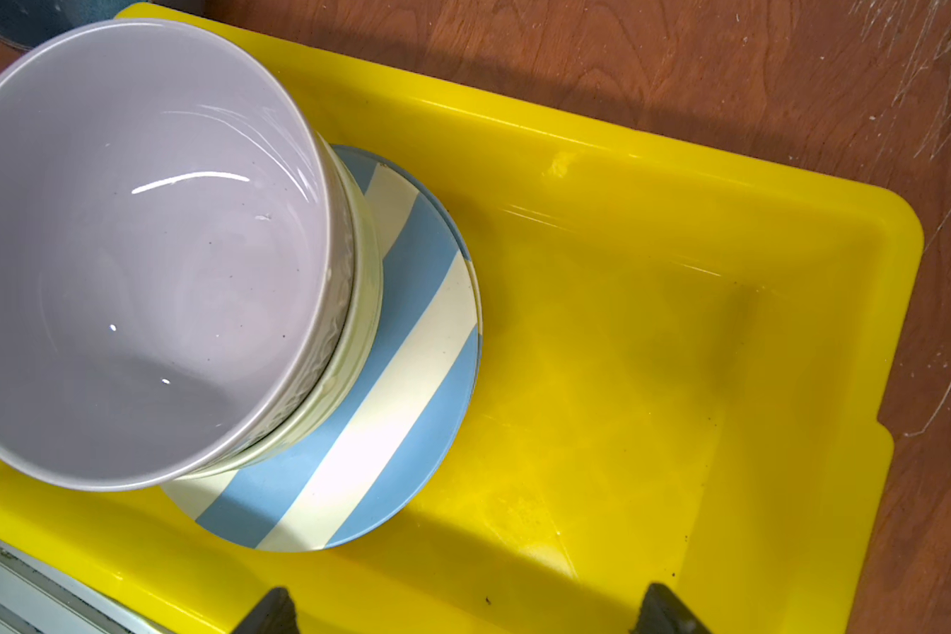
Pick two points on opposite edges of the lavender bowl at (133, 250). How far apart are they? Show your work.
Physical span ≈ 15.2 cm
Edge pixels: (17, 61), (233, 451)
Span in the image = √((233 - 17)² + (451 - 61)²) = 446 px
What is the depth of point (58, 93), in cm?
17.6
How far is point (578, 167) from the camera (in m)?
0.21
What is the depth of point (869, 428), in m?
0.17
